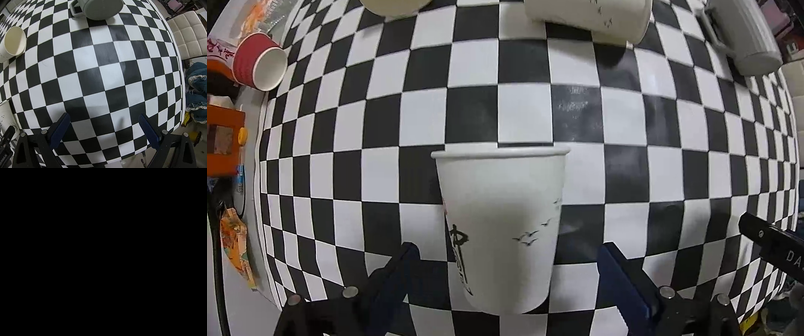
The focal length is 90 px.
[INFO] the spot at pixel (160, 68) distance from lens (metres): 0.145
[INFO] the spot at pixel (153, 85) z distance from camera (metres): 0.143
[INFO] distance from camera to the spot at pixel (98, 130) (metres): 0.129
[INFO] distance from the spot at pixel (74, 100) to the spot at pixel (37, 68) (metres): 0.086
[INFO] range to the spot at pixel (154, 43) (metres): 0.144
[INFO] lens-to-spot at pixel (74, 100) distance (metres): 0.123
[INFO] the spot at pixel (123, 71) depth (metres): 0.133
